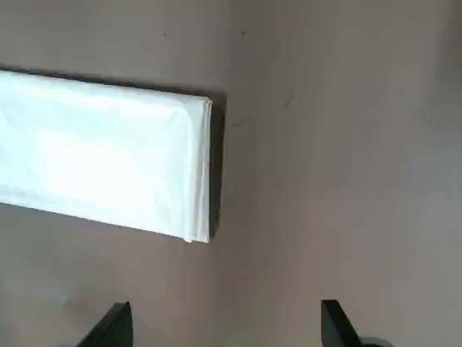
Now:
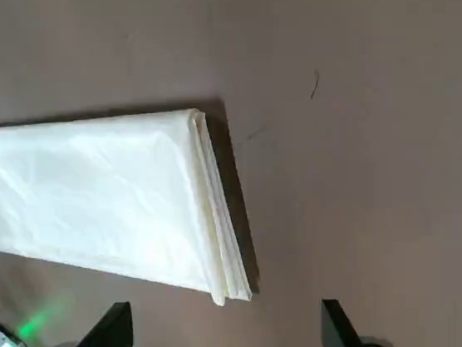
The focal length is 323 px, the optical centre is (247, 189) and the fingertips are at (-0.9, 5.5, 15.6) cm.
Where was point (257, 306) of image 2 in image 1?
[210, 247]
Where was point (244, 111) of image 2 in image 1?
[239, 106]
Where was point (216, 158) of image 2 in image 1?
[210, 135]
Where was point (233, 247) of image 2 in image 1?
[206, 202]
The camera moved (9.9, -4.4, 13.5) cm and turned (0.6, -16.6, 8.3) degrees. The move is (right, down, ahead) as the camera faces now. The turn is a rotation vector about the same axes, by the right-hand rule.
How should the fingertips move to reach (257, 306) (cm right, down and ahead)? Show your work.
Same point in image 1: (210, 247)
Lens distortion: small
With the camera's turn undone = (210, 247) rotated by (-0.6, 16.6, -8.3) degrees = (313, 249)
Disparity in y = 249 - 306 = -57 px
Pixels from centre = 249 - 189 = 60 px
Depth = (focal length * move down - pixels from centre * move ahead) / disparity = (323 * (-4.4) - 60 * 13.5) / (-57) = (-1421.2 - 810) / (-57) = -2231.2 / (-57) = 39.1 cm
Right of the camera = (x - centre x) * depth / focal length = (257 - 247) * 39.1 / 323 = 1.2 cm
Down from the camera = (y - centre y) * depth / focal length = (306 - 189) * 39.1 / 323 = 14.2 cm
From the fingertips = (right, down, depth) - fingertips = (1.2, 14.2, 39.1) - (-0.9, 5.5, 15.6) = (2.1, 8.7, 23.5) cm
Would closing now pinch that exact spot? no
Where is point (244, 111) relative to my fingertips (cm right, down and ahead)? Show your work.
Same point in image 1: (239, 106)
Lens distortion: small
With the camera's turn undone = (239, 106) rotated by (-0.6, 16.6, -8.3) degrees = (322, 102)
Disparity in x = 322 - 244 = 78 px
Pixels from centre = 322 - 247 = 75 px
Depth = (focal length * move right - pixels from centre * move ahead) / disparity = (323 * 9.9 - 75 * 13.5) / 78 = (3197.7 - 1012.5) / 78 = 2185.2 / 78 = 28.0 cm
Right of the camera = (x - centre x) * depth / focal length = (244 - 247) * 28.0 / 323 = -0.3 cm
Down from the camera = (y - centre y) * depth / focal length = (111 - 189) * 28.0 / 323 = -6.8 cm
From the fingertips = (right, down, depth) - fingertips = (-0.3, -6.8, 28.0) - (-0.9, 5.5, 15.6) = (0.6, -12.3, 12.4) cm
Would closing now pinch that exact spot? no
